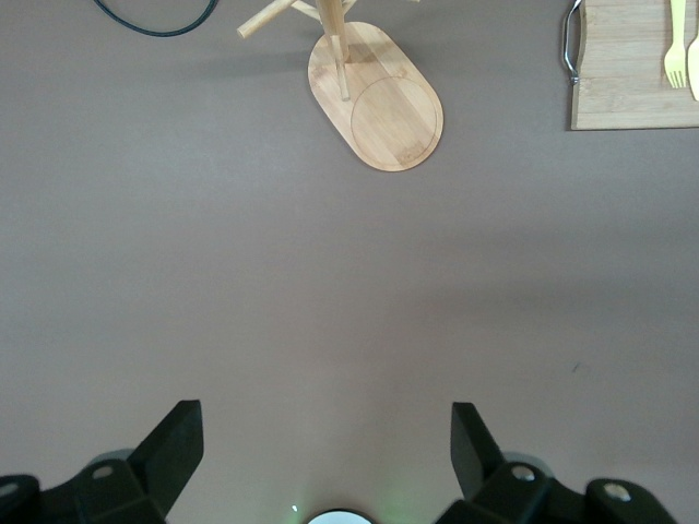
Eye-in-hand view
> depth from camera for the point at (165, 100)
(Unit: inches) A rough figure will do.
About 24 inches.
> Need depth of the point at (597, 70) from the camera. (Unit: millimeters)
About 566 millimeters.
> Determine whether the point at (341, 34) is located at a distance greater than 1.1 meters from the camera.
No.
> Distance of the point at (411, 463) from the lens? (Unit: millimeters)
About 703 millimeters.
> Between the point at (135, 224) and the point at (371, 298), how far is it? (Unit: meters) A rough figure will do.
About 0.38 meters.
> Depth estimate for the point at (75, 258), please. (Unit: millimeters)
About 655 millimeters.
